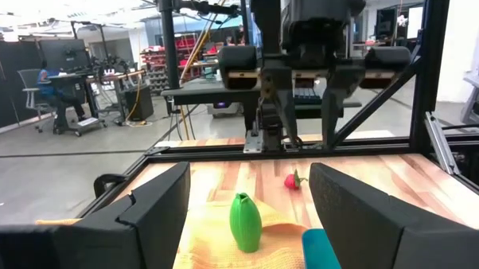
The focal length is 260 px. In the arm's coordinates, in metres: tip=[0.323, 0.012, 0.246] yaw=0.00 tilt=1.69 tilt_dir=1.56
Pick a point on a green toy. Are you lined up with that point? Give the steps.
Green toy: pixel (247, 222)
Where the gripper would land if lowered straight down: below the picture
Error right in the picture: about 0.002 m
Error up in the picture: about 0.239 m
Picture right, in the arm's axes = (cos(yaw), sin(yaw)) = (cos(0.00), sin(0.00)) = (1.000, 0.000)
Picture up, in the arm's axes = (-sin(yaw), cos(yaw)) = (0.000, 1.000)
Move = error right * picture right + error up * picture up = 0.002 * (1.000, 0.000) + 0.239 * (0.000, 1.000) = (0.002, 0.239) m
Target = tip + move = (0.323, 0.012) + (0.002, 0.239) = (0.325, 0.251) m
Distance to move = sqrt(0.002^2 + 0.239^2) = 0.239 m
Lined up (within 0.02 m)? 0.239 >= 0.02, so no
